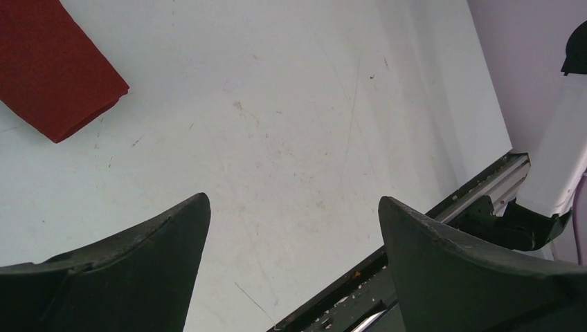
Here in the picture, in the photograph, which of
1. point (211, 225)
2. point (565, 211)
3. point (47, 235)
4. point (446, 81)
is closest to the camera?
point (47, 235)

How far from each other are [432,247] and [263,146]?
304 millimetres

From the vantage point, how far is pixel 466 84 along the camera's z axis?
2.023 ft

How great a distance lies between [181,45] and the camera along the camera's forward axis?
340 mm

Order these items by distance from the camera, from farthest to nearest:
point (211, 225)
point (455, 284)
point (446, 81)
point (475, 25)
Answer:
point (475, 25) > point (446, 81) > point (211, 225) > point (455, 284)

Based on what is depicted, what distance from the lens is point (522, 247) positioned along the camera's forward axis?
44.6 cm

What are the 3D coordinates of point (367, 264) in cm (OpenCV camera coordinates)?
(10.9, 14.6, 44.4)

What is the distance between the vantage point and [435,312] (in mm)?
90

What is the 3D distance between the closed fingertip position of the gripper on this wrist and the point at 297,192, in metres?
0.247

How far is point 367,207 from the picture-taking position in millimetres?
453

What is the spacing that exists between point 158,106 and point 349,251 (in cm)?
31.3

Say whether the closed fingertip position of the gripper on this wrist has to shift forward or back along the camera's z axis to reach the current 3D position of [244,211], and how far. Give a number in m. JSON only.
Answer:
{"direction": "forward", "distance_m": 0.209}

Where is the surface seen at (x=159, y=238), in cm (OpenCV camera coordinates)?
(-4.4, 2.3, 9.7)

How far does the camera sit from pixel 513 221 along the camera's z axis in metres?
0.456

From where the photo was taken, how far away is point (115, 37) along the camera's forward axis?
308 mm

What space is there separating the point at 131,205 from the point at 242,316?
0.177 metres

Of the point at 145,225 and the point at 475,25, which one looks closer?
the point at 145,225

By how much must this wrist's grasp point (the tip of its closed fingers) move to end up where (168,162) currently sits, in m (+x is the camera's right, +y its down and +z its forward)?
(-0.136, -0.023, 0.173)

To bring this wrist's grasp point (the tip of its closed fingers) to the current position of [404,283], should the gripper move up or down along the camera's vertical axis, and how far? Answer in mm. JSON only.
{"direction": "down", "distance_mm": 27}

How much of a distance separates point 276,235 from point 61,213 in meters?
0.223

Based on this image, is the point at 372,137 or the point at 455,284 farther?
the point at 372,137

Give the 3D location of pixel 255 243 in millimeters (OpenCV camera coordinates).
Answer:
(-48, 93, 361)

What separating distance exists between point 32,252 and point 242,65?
0.942 feet

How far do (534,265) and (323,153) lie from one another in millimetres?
363

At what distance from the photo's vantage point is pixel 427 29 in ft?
1.864

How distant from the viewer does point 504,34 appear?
648 millimetres
